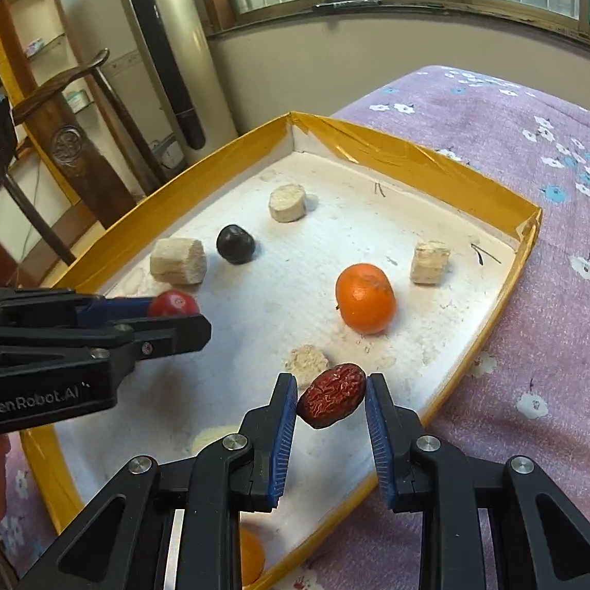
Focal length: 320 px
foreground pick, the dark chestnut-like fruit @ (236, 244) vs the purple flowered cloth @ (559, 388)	purple flowered cloth
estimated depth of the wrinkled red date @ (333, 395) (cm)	11.5
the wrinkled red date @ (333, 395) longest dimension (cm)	2.9
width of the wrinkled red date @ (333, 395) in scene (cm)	1.9
